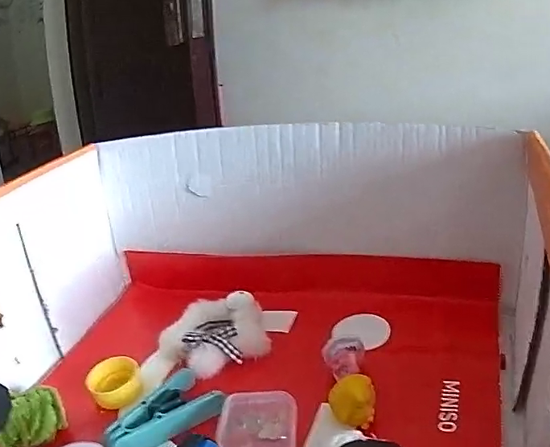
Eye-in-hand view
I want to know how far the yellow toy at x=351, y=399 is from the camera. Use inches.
about 7.8 inches

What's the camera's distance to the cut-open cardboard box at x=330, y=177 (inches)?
about 11.2 inches

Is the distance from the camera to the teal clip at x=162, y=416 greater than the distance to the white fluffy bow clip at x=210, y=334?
no

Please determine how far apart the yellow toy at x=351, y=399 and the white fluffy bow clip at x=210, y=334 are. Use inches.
about 3.6 inches

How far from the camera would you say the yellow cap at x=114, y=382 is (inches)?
about 9.8 inches

